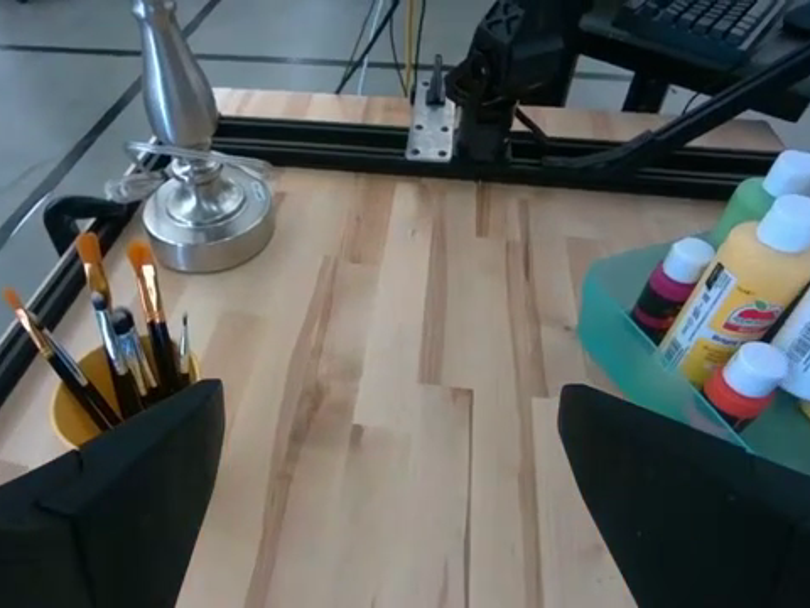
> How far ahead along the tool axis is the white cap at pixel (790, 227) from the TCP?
I'd say 20.9 cm.
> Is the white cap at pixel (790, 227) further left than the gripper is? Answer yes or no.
no
